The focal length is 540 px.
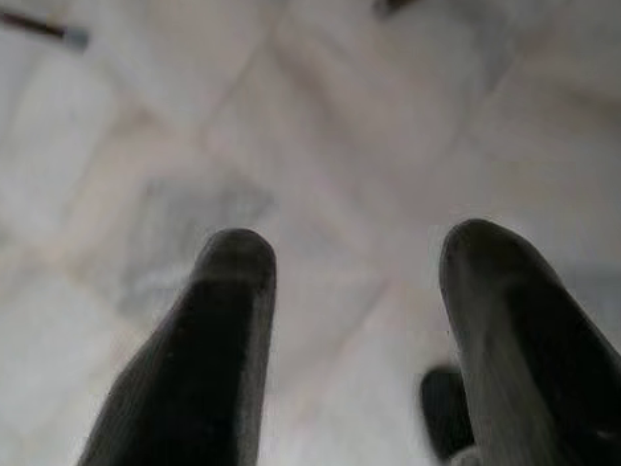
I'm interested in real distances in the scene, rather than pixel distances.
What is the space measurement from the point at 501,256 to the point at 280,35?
2.202ft

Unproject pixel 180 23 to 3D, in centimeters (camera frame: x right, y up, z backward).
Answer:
(-18.1, 29.3, -75.0)

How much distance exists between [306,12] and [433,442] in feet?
1.818

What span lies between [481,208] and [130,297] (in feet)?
1.501

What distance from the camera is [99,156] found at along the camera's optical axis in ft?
2.434

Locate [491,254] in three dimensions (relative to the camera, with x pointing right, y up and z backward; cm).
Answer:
(2.9, -0.3, -8.6)

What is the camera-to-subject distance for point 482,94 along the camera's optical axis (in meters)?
0.637

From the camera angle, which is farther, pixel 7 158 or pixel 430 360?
pixel 7 158

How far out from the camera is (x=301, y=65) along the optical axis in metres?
0.684

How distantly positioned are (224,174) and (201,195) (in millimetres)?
40

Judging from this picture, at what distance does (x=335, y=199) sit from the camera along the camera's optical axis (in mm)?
663

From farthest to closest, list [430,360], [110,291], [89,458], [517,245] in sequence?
[110,291], [430,360], [517,245], [89,458]

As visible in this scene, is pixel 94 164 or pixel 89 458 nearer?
pixel 89 458

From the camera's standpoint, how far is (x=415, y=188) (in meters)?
0.646

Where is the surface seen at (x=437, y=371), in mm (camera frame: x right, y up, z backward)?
(149, -162, -632)

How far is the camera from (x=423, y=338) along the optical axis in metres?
0.637

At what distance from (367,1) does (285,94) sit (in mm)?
156

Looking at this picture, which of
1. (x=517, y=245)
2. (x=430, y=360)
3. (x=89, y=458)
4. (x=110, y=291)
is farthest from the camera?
(x=110, y=291)

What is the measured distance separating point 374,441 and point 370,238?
241mm

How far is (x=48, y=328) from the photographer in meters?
0.739

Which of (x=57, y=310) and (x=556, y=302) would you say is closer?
(x=556, y=302)

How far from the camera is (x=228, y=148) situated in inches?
27.31

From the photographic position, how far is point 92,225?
2.403 ft
